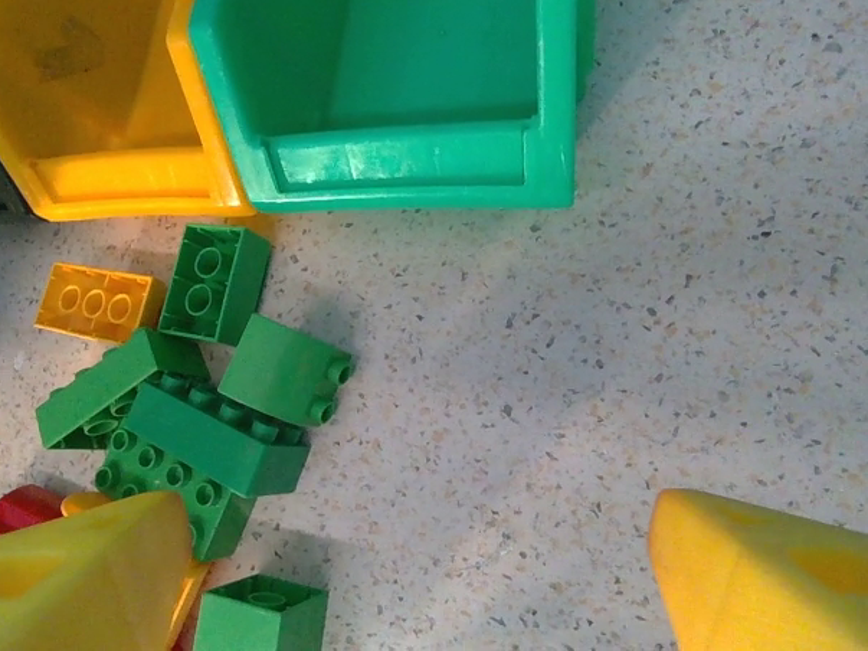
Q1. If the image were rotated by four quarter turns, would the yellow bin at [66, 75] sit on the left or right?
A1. Left

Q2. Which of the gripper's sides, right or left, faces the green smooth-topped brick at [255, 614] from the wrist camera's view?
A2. Left

